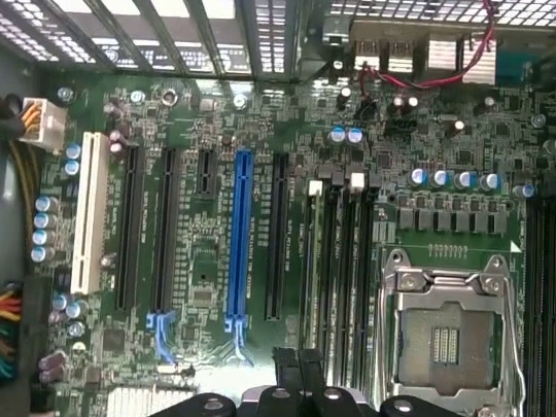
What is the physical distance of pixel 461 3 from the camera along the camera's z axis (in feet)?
0.591

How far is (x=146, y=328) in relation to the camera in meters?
0.222

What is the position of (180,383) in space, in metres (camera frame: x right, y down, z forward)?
(-0.053, 0.096, 0.219)

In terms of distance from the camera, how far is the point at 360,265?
223mm

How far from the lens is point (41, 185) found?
22.7 centimetres

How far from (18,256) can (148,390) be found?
0.101m

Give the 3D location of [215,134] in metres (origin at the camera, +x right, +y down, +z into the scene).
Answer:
(-0.035, -0.042, 0.230)

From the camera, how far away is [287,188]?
0.745 ft

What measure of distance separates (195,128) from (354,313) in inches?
5.37

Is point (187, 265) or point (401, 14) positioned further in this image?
point (187, 265)

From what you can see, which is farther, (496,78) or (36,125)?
(496,78)

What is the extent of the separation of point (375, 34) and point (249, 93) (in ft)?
0.243

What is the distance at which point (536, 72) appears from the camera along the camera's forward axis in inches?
8.96

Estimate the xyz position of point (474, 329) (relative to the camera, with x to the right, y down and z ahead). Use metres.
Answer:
(0.107, 0.066, 0.219)

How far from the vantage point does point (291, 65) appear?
21.0 centimetres

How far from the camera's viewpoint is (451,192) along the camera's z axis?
22.7cm

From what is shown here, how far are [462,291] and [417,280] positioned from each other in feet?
0.079

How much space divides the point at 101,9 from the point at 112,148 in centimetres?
7.4

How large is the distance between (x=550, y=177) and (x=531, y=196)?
1.8cm

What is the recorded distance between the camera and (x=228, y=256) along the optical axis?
225mm
